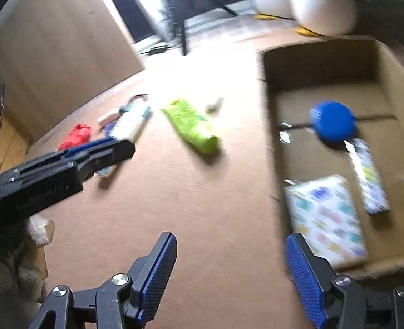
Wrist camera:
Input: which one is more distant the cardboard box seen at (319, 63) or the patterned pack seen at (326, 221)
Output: cardboard box
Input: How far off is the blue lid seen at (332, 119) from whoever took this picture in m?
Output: 0.21
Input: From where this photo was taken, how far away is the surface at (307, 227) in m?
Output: 0.15
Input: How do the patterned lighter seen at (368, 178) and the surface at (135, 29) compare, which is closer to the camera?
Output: patterned lighter seen at (368, 178)
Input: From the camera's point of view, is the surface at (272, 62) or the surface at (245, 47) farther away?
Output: surface at (245, 47)
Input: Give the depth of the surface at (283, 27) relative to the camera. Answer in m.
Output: 0.38
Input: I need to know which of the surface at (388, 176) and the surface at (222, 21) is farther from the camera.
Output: surface at (222, 21)
